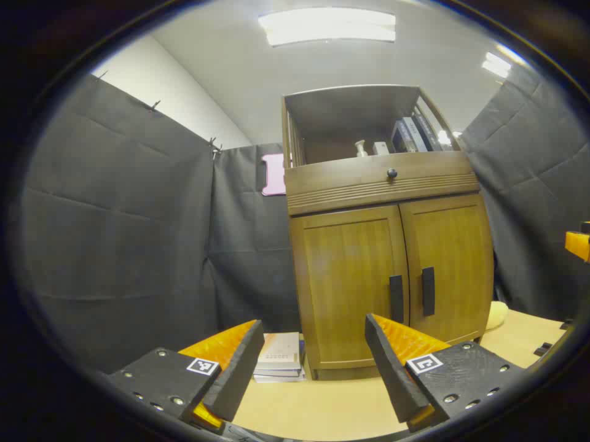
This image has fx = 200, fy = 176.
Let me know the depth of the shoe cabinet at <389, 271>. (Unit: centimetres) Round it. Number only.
38
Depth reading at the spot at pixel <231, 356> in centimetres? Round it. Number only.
8
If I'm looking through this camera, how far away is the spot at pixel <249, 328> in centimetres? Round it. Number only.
13
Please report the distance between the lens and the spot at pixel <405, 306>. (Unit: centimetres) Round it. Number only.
36
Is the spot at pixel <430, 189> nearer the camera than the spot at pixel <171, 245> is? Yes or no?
yes
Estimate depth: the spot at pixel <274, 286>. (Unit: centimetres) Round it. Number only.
100
